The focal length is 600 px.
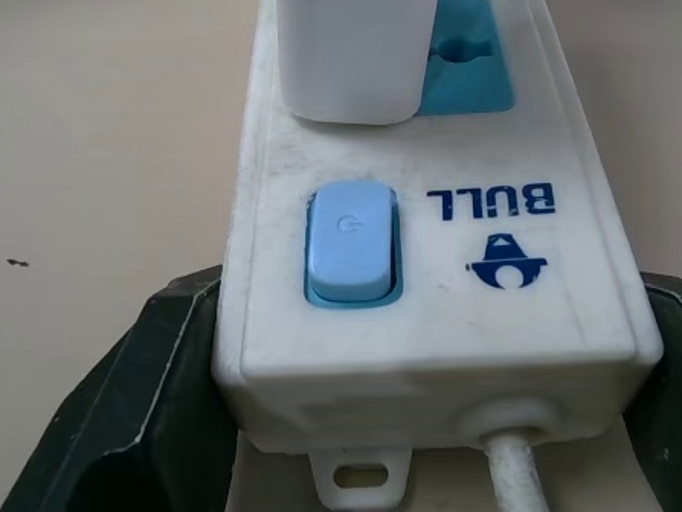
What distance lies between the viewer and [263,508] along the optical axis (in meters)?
0.093

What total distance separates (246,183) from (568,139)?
0.048 meters

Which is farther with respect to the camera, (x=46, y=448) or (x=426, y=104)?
(x=426, y=104)

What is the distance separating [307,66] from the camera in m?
0.086

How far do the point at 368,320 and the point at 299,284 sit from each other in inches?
0.40

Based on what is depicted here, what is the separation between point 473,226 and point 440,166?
1.1 centimetres

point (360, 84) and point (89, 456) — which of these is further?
point (360, 84)

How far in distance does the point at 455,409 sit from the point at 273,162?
0.141 feet

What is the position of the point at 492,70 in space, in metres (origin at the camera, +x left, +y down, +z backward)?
(-0.025, -0.031, -0.096)

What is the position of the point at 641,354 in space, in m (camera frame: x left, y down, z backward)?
(-0.035, 0.012, -0.069)

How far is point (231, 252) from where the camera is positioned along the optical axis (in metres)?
0.080

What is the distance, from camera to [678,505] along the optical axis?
0.240 ft

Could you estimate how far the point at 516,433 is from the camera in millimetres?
80

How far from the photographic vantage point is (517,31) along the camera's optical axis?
0.338 feet

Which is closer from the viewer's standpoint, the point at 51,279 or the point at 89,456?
the point at 89,456

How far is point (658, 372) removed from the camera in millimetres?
74

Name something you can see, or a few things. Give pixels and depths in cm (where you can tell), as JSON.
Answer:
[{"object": "pale blue rocker switch", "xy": [351, 244], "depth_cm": 7.7}, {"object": "thin white cord", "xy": [517, 479]}, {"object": "power strip", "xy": [426, 256], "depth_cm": 7.8}]

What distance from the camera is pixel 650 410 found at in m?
0.076
